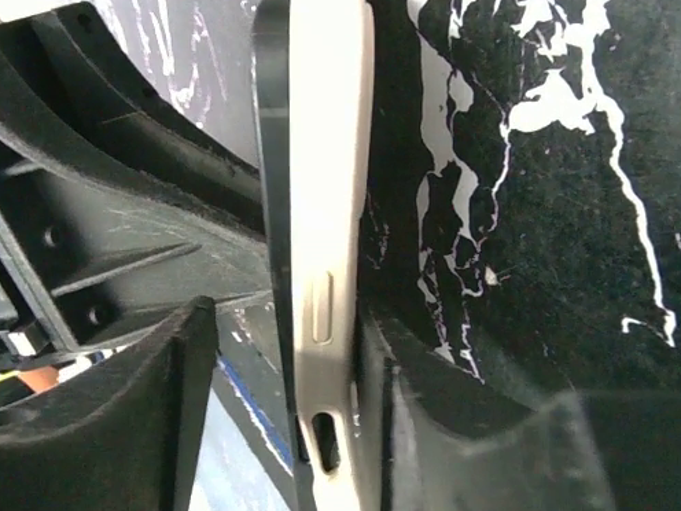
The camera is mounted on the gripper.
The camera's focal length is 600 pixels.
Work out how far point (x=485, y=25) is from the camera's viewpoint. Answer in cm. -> It's 11.8 cm away.
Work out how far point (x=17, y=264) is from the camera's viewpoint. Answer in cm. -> It's 17.6 cm away.
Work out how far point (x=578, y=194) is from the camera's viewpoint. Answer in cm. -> It's 11.3 cm away.
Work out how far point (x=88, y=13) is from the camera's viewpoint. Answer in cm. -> It's 19.8 cm away.
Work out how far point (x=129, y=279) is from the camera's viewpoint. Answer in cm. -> It's 18.6 cm away.
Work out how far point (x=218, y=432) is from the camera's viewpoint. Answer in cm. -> It's 52.1 cm away.
